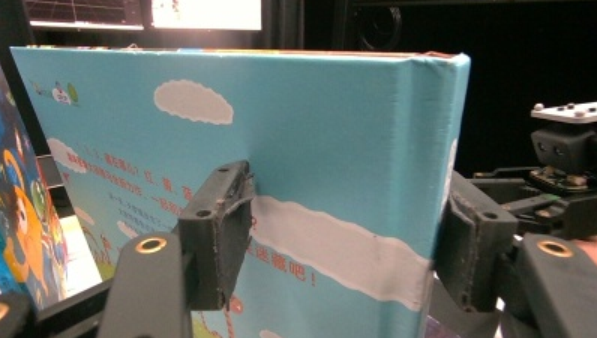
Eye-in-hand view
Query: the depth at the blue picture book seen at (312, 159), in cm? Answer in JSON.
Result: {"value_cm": 8.1}
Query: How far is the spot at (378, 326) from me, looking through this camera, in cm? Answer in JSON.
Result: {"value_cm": 8.5}
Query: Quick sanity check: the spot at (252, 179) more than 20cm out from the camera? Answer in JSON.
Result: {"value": false}
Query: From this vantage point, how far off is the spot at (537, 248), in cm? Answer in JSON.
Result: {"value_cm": 6.3}
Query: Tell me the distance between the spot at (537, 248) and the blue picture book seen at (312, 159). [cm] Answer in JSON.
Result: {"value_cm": 5.0}
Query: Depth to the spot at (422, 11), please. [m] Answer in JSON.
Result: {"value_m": 1.354}
